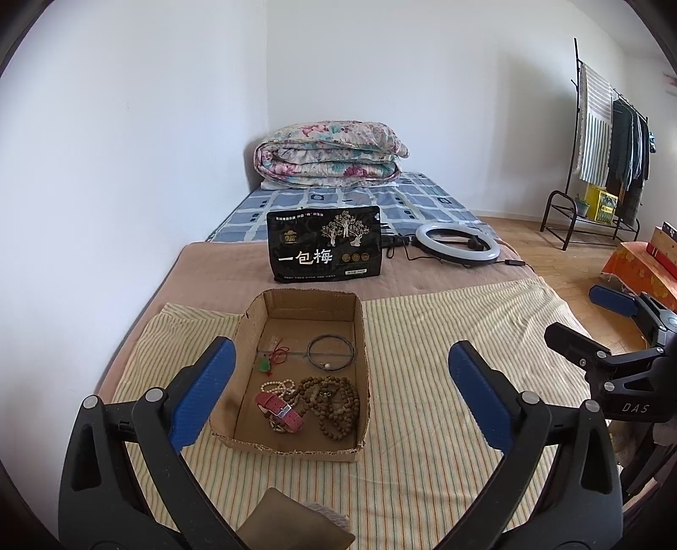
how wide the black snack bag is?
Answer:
Around 152 millimeters.
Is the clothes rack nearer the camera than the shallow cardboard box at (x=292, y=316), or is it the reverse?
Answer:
The shallow cardboard box.
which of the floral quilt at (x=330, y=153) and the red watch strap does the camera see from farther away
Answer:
The floral quilt.
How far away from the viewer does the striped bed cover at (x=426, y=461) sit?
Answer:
Around 236 millimeters.
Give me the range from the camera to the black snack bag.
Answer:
Around 534 millimeters.
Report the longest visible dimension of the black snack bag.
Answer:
Around 231 millimeters.
